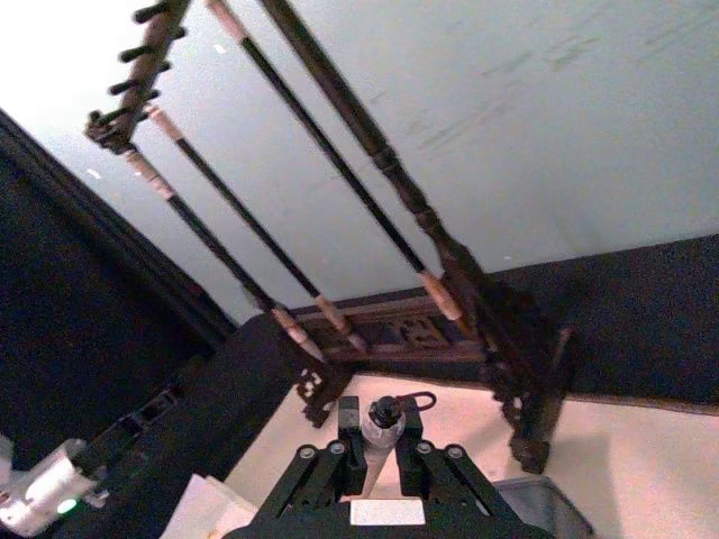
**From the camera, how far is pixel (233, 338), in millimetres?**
990 mm.

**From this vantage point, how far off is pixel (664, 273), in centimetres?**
32.3 cm.

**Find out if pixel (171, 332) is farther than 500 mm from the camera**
Yes.

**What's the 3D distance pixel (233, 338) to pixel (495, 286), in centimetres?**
82.1 cm.

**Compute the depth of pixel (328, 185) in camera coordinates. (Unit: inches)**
21.2 in.

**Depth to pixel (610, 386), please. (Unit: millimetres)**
281 mm.

